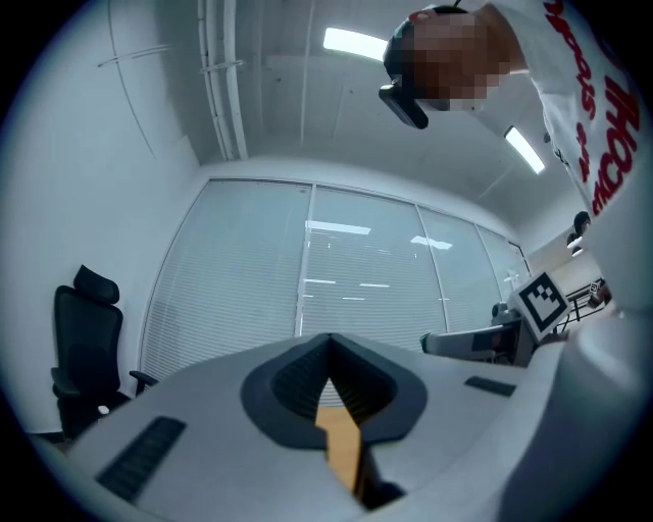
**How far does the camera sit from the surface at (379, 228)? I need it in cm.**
118.8 cm

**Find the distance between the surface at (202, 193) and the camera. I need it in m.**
1.114 m

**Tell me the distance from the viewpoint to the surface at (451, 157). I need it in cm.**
168.3 cm

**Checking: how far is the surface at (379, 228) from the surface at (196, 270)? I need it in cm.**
137.1 cm

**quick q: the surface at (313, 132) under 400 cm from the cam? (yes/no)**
yes

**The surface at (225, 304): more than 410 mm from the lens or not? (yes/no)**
yes

